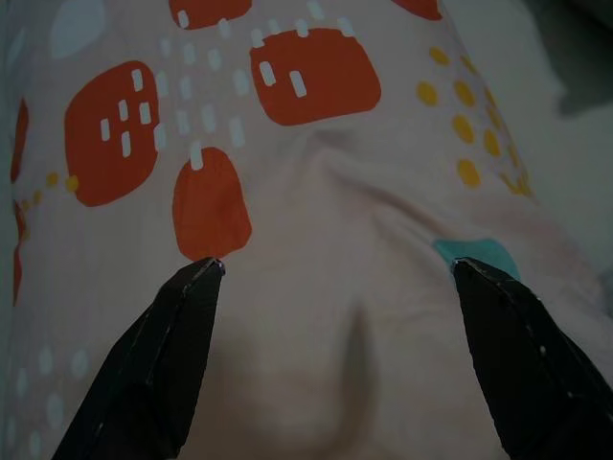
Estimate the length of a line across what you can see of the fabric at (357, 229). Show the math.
Physical size ≈ 31.7 cm
Opposite edges: (20, 229), (558, 229)
Size in pixels = 558 - 20 = 538 px
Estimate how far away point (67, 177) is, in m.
0.223
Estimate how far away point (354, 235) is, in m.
0.186
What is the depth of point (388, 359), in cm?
18.1
